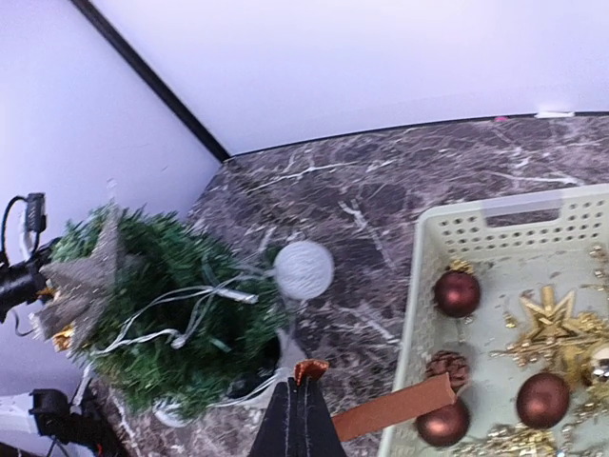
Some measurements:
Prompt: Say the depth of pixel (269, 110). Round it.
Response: 0.70 meters.

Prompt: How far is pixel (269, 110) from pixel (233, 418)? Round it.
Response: 0.61 meters.

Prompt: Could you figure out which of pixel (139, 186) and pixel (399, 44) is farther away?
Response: Pixel (139, 186).

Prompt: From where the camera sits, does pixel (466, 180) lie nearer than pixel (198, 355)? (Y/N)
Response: N.

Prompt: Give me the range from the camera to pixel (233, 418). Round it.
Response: 0.37 meters.

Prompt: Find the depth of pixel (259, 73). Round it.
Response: 0.62 meters.

